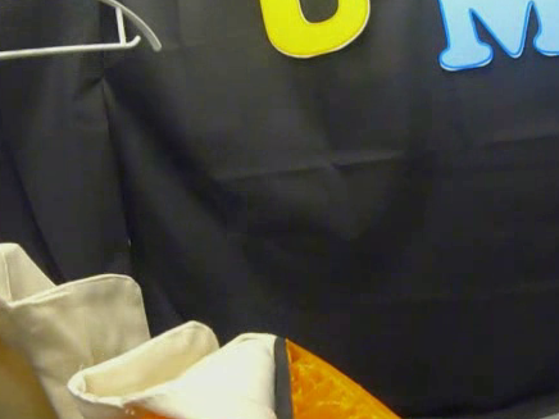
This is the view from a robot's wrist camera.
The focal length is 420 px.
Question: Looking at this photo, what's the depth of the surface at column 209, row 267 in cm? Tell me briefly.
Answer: It's about 101 cm away.

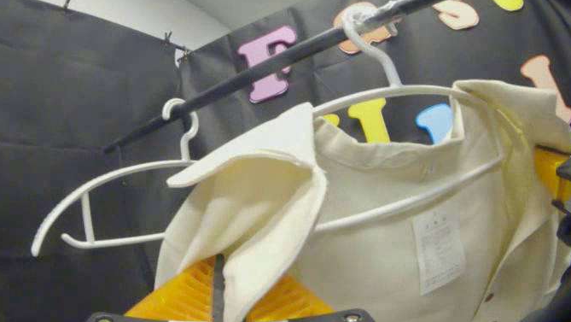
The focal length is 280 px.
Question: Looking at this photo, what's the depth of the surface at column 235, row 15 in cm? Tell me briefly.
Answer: It's about 257 cm away.

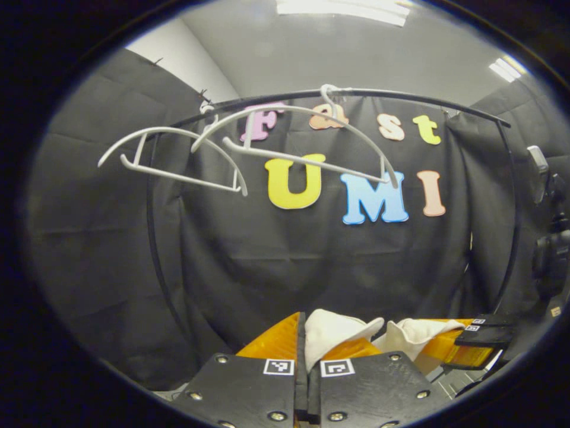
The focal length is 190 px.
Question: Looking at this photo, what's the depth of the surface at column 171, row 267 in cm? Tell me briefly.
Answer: It's about 83 cm away.

